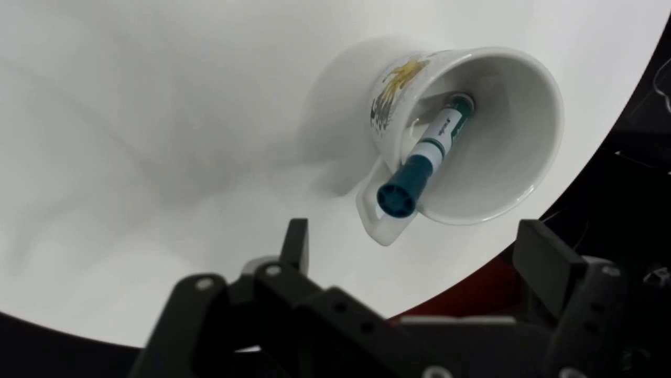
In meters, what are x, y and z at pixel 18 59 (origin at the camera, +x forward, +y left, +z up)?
(0.215, 0.177, 0.073)

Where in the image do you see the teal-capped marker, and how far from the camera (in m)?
[430,153], 0.194 m

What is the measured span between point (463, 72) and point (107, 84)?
0.218 meters

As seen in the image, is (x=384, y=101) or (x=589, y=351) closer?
(x=589, y=351)

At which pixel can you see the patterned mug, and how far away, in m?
(504, 153), 0.235 m

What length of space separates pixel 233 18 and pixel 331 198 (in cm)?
13.7

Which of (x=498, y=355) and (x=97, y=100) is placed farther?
(x=97, y=100)

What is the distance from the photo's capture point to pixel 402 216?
172 millimetres

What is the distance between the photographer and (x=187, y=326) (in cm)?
9.1

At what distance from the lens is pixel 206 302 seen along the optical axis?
0.100 metres

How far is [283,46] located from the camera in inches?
9.45

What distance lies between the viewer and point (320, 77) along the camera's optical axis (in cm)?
25.2

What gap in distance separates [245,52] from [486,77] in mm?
147

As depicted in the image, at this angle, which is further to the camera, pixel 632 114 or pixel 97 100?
pixel 632 114

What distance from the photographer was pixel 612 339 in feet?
0.264

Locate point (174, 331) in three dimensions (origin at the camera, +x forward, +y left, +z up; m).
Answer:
(0.090, 0.038, -0.033)

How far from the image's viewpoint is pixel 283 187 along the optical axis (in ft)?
0.912

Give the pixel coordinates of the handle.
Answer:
[385,234]

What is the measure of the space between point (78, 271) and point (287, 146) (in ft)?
0.563

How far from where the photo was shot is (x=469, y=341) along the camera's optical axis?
0.293 feet
